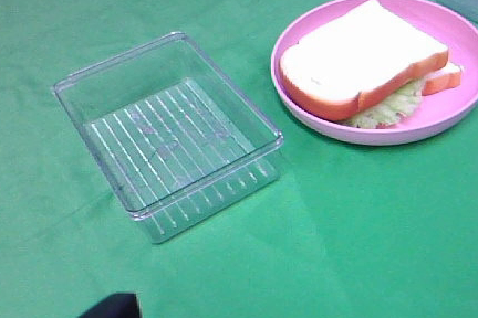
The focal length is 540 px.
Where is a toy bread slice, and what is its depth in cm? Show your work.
Position in the image: (444, 78)
Opposite edges: (425, 82), (462, 71)
Size in pixels = √((462 − 425)² + (82 − 71)²) = 39 px
Physical size ≈ 3.9 cm
Depth = focal length × physical size ÷ size in pixels = 540 × 3.9 ÷ 39 = 54.0 cm
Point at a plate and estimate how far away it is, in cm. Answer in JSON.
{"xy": [442, 109], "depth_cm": 51.0}
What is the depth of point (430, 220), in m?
0.435
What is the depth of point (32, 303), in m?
0.406
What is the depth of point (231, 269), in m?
0.414
